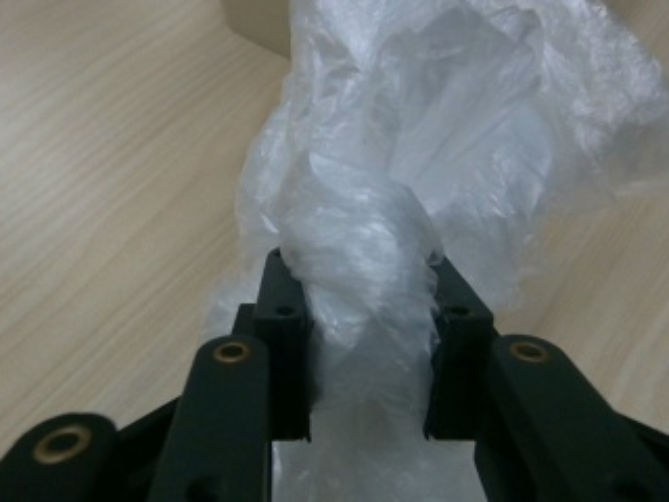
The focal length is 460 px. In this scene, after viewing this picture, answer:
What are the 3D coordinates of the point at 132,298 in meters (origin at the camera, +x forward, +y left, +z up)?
(0.172, 0.078, -0.018)

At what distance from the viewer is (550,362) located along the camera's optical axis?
70 mm

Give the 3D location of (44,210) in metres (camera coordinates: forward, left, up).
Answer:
(0.196, 0.129, 0.018)

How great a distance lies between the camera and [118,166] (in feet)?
0.68

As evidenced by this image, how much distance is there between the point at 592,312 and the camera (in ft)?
0.54

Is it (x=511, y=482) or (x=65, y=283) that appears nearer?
(x=511, y=482)

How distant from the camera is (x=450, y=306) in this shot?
8.0 centimetres

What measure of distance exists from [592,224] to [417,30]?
0.12 metres

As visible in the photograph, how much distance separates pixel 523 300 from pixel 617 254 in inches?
1.72

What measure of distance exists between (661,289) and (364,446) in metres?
0.14

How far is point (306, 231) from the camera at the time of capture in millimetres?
89

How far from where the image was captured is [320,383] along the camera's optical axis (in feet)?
0.26

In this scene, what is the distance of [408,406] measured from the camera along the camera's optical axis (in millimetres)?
83

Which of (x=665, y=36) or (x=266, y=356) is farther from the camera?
(x=665, y=36)

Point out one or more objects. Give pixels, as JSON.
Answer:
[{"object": "bunched film", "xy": [366, 272]}]

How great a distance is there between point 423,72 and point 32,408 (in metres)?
0.17

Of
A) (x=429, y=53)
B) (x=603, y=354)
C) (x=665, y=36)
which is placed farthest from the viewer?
(x=665, y=36)

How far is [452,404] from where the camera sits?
81 mm
